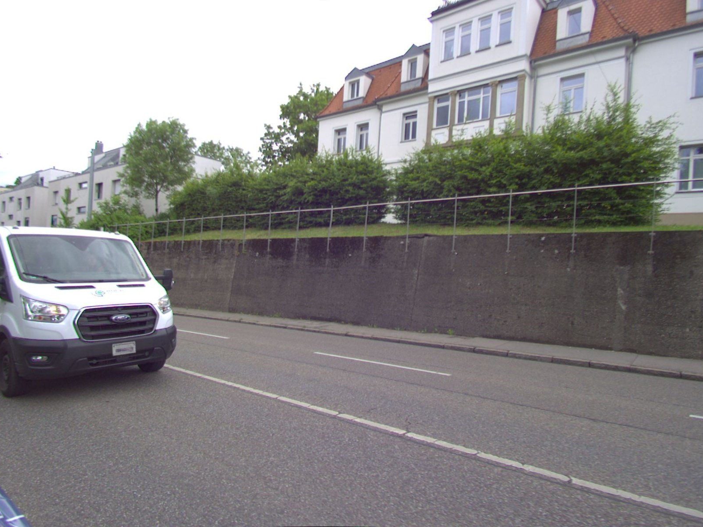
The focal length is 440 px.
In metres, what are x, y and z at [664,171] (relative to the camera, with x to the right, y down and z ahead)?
(8.27, -2.37, 12.08)

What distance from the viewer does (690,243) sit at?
9.29 metres

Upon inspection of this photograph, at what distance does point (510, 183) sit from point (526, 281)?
403 cm

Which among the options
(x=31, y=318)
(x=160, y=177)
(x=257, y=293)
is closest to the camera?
(x=31, y=318)

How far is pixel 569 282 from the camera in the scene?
10502mm

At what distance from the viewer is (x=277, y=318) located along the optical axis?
1621cm

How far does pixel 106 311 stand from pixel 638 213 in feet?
42.6

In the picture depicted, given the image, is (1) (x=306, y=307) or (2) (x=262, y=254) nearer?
(1) (x=306, y=307)

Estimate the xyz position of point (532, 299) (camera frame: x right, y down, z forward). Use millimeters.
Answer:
(4375, 850, 10911)

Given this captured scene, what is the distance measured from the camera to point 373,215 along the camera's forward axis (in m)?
17.7

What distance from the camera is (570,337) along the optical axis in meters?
10.2

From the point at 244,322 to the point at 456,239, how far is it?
7691 millimetres

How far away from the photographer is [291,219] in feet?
63.5

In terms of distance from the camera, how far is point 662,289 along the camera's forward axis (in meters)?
9.39

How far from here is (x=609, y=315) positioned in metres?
9.90

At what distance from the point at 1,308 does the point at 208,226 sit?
66.3 ft

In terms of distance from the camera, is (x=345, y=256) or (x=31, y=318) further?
(x=345, y=256)

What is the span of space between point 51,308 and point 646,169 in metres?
13.8

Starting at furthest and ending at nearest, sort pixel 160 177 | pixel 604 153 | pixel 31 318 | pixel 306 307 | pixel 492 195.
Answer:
pixel 160 177 → pixel 306 307 → pixel 492 195 → pixel 604 153 → pixel 31 318

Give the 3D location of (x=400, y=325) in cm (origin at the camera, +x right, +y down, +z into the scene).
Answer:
(142, 178, 1300)

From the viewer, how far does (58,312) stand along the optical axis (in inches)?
222

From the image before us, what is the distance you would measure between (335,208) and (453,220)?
16.9 feet

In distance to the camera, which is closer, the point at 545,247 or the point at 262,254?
the point at 545,247
